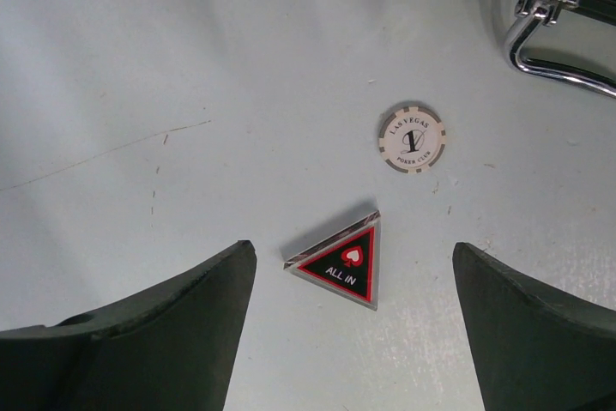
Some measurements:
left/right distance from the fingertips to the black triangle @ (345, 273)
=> 0.5 centimetres to the left, approximately.
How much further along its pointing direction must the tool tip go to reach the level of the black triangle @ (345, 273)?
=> 3.9 centimetres from the fingertips.
